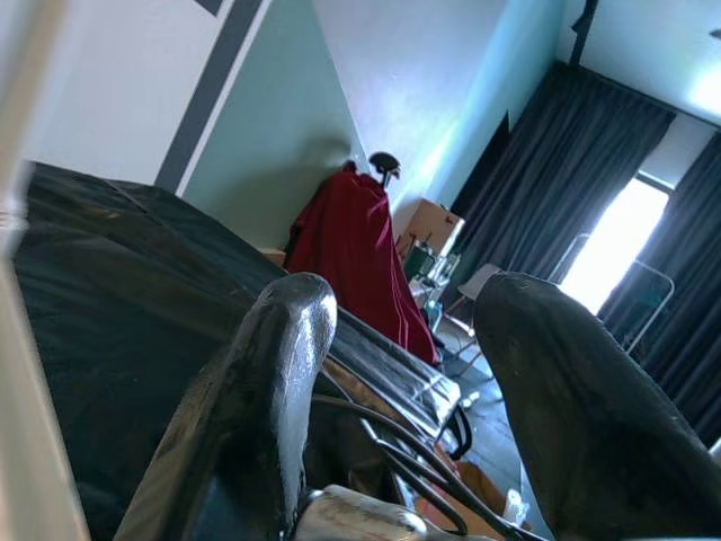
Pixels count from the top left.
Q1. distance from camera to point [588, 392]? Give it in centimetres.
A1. 6.3 cm

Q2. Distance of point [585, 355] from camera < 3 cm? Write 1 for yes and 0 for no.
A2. 0

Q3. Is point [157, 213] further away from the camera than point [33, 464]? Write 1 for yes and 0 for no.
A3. 1

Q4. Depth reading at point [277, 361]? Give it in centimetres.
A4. 6.8 cm

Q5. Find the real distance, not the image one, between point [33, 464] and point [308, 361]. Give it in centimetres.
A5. 22.6 cm

